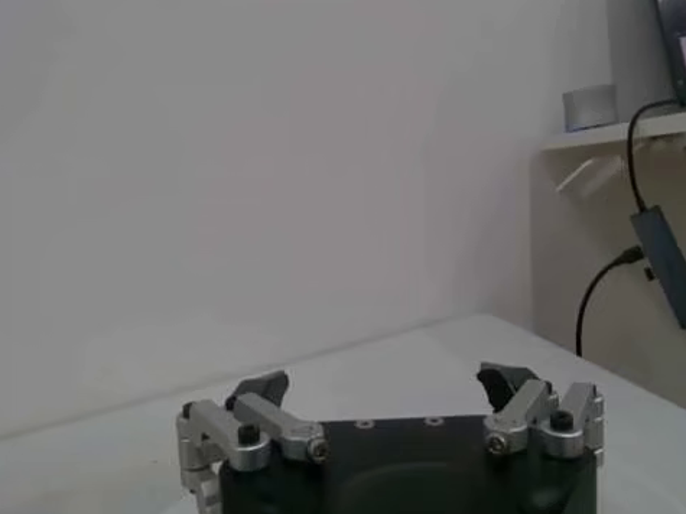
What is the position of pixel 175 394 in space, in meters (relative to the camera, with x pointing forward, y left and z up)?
(0.577, 0.202, -0.167)

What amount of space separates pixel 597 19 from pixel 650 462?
0.590m

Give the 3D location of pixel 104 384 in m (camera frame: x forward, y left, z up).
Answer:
(0.571, 0.284, -0.153)

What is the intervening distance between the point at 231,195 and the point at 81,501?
0.338 m

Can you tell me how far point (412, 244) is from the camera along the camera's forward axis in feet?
2.069

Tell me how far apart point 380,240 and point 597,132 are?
11.22 inches

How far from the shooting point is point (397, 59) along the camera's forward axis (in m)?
0.588

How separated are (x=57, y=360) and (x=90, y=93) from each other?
304 mm

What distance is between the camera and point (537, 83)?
0.635 metres

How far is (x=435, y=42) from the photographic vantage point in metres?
0.595

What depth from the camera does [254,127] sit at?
56.4 centimetres

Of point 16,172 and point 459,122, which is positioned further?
point 459,122

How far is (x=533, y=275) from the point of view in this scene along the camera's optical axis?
2.236ft

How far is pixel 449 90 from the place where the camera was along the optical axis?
1.998ft

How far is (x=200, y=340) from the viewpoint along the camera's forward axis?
587 mm

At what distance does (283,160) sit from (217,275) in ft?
0.522

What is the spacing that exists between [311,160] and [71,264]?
0.299 meters

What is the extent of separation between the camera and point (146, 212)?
0.553 meters

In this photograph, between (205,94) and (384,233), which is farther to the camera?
(384,233)

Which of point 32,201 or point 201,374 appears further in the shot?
point 201,374

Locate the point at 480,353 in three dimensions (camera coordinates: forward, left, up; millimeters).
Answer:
(529, -155, -108)
